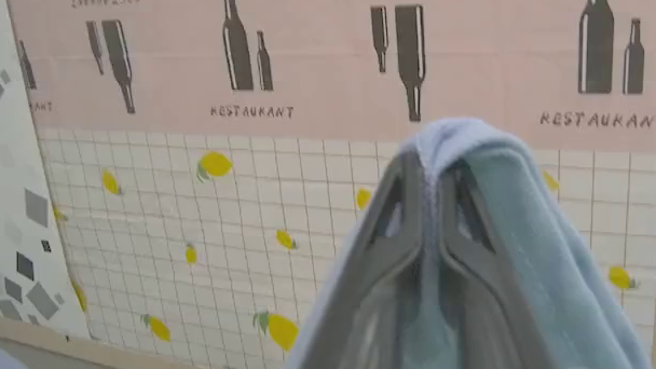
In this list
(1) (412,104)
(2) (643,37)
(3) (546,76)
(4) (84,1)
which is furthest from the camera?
(4) (84,1)

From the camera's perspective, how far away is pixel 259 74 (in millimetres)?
936

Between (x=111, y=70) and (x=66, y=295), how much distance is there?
0.615m

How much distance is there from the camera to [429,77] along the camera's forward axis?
0.798 meters

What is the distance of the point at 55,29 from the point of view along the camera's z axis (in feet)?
3.653

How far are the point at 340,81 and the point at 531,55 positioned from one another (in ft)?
1.018

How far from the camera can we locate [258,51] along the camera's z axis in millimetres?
921

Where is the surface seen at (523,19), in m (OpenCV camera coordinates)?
(0.275, -0.231, 0.704)

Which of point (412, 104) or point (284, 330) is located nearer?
point (412, 104)

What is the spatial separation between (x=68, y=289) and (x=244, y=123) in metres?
0.712

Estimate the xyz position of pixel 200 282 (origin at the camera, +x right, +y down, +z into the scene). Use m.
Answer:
(-0.259, 0.199, 1.187)

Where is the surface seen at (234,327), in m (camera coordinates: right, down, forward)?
(-0.187, 0.293, 1.188)

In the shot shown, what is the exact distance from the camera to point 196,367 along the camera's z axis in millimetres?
1292

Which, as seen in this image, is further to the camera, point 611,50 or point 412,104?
point 412,104

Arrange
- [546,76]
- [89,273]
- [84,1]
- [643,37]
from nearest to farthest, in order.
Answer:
1. [643,37]
2. [546,76]
3. [84,1]
4. [89,273]

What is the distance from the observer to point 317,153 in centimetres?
94.1

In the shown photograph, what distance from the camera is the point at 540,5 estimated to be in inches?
27.01

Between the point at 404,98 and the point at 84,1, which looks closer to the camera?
the point at 404,98

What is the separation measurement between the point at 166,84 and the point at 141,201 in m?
0.272

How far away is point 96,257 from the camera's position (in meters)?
1.307

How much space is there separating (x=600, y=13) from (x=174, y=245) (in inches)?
36.44

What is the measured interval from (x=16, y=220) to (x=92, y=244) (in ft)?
0.783

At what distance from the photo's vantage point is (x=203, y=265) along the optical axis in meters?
1.163
